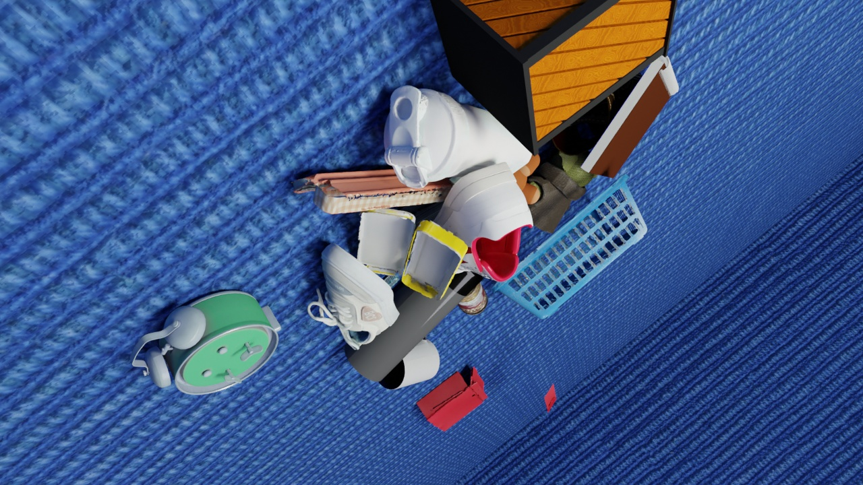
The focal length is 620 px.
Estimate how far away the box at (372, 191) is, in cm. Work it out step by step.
Opposite edges: (294, 192), (449, 182)
Physical size across the line of sight ≈ 17.1 cm
Apparent size = √((449 - 294)² + (192 - 182)²) = 155 px
Distance from the camera = focal length × physical size / apparent size = 620 × 17.1 / 155 = 68.4 cm
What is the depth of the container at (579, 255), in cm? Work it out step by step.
Opposite edges: (516, 302), (635, 201)
Physical size across the line of sight ≈ 26.4 cm
Apparent size = √((635 - 516)² + (302 - 201)²) = 156 px
Distance from the camera = focal length × physical size / apparent size = 620 × 26.4 / 156 = 104.9 cm
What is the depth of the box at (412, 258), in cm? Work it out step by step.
Opposite edges: (360, 219), (459, 267)
Physical size across the line of sight ≈ 13.5 cm
Apparent size = √((459 - 360)² + (267 - 219)²) = 110 px
Distance from the camera = focal length × physical size / apparent size = 620 × 13.5 / 110 = 76.1 cm
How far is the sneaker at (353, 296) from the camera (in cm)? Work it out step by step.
Opposite edges: (321, 257), (399, 315)
Physical size across the line of sight ≈ 12.9 cm
Apparent size = √((399 - 321)² + (315 - 257)²) = 97 px
Distance from the camera = focal length × physical size / apparent size = 620 × 12.9 / 97 = 82.5 cm
